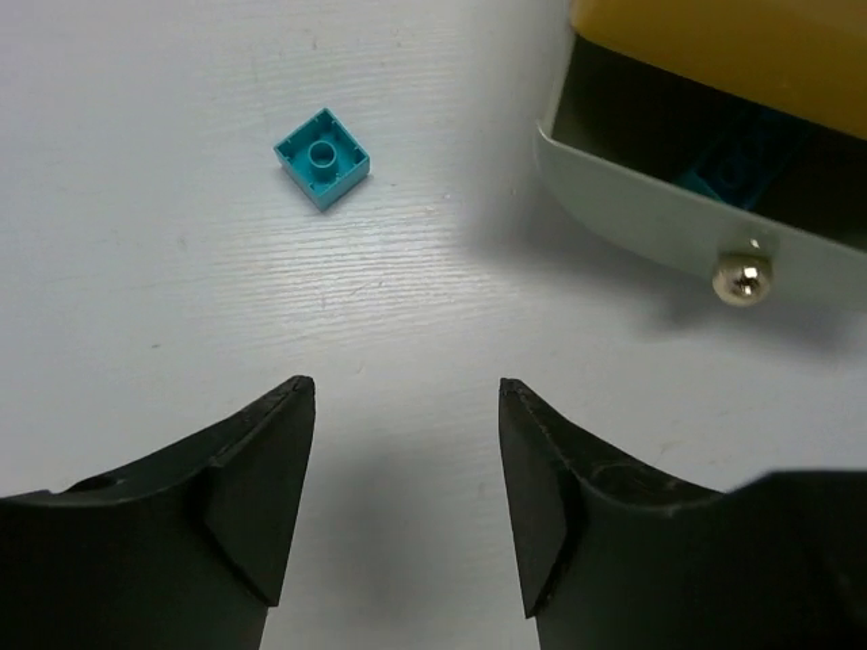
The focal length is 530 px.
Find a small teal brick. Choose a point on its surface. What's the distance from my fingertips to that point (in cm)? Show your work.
Where the fingertips would meet: at (404, 390), depth ≈ 14.9 cm
Small teal brick: at (320, 156), depth ≈ 25.1 cm
Forward = object depth - fingertip depth = 25.1 - 14.9 = 10.2 cm
Right of the fingertips ≈ -4.3 cm
Down from the fingertips ≈ -9.9 cm
Distance = sqrt(forward^2 + right^2 + down^2) = sqrt(10.2^2 + (-4.3)^2 + (-9.9)^2) = 14.9 cm
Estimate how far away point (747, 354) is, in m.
0.28
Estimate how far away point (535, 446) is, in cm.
9.7
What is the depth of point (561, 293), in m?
0.28
